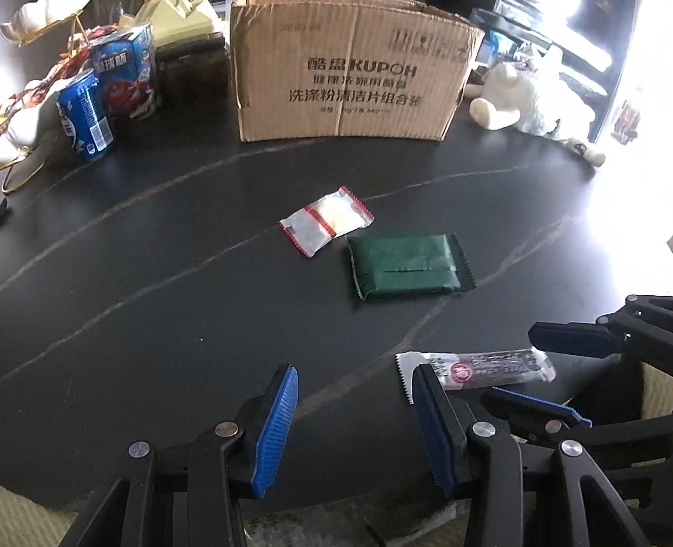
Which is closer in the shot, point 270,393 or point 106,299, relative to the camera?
point 270,393

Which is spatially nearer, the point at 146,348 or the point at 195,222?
the point at 146,348

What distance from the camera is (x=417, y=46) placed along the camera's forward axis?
22.1 cm

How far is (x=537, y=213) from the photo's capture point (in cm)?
28.3

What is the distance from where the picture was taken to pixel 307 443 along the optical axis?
151 mm

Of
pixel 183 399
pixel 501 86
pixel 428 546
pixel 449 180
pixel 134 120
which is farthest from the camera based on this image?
pixel 501 86

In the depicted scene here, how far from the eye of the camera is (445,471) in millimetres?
65

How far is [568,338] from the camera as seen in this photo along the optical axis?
13.0 cm

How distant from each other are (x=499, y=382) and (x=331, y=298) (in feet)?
0.41

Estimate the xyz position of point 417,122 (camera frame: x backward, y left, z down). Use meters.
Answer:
(-0.303, -0.087, -0.168)

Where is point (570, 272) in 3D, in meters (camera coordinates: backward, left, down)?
(-0.242, -0.231, -0.005)

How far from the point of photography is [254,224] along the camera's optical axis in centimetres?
23.4

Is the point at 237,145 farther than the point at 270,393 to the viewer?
Yes

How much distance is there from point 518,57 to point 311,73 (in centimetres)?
55.1

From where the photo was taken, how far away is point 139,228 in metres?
0.22

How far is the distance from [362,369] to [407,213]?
0.464 ft

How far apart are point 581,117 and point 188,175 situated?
24.92 inches

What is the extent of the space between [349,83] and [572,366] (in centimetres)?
31.8

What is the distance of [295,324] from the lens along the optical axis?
0.19m

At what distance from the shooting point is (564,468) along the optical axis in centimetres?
4.9

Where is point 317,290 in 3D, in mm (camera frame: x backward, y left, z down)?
(-206, 13, 11)

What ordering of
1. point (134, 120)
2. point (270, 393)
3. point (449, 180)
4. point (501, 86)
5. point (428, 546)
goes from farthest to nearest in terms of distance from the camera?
point (501, 86) → point (134, 120) → point (449, 180) → point (428, 546) → point (270, 393)

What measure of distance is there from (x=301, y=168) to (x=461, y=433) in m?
0.26
